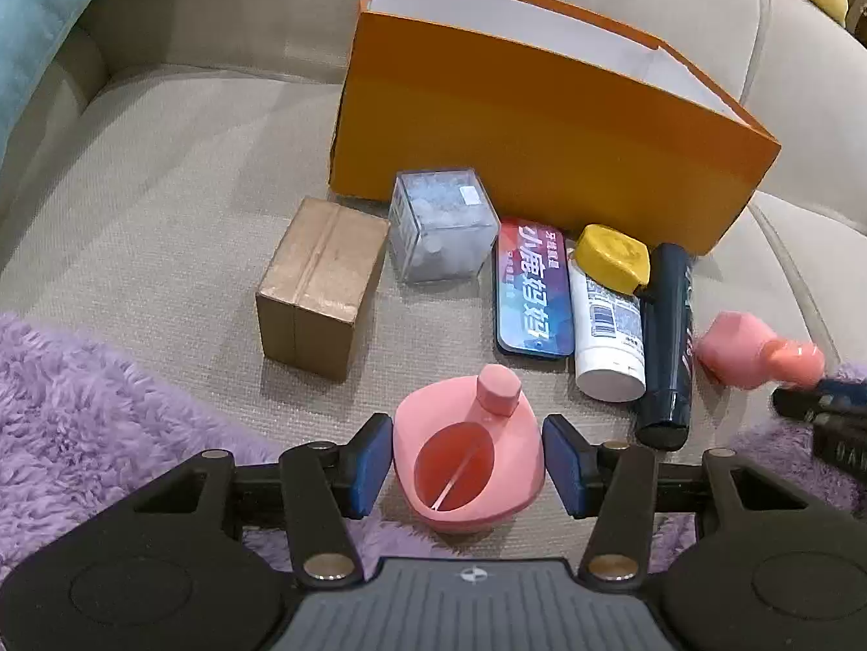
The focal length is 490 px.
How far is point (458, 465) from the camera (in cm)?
14.0
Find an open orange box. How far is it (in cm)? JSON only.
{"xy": [535, 116], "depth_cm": 23.8}
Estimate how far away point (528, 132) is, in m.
0.246
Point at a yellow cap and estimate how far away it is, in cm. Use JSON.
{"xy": [613, 257], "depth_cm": 26.1}
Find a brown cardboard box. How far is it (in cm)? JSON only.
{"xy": [321, 285], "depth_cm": 17.9}
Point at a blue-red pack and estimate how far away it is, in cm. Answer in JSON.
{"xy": [528, 285], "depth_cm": 25.6}
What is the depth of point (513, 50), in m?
0.209
